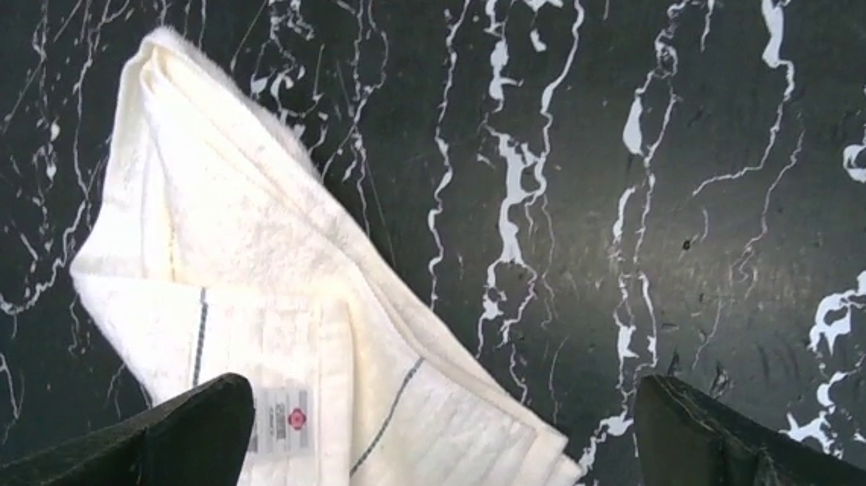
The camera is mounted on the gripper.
[INFO] the barcode label L-R distance from jaws (cm; positive means right): -8.0
[INFO] the barcode label depth along approach from the jaw tips (cm): 7.1
[INFO] finger-to-towel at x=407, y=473 gap (cm): 16.3
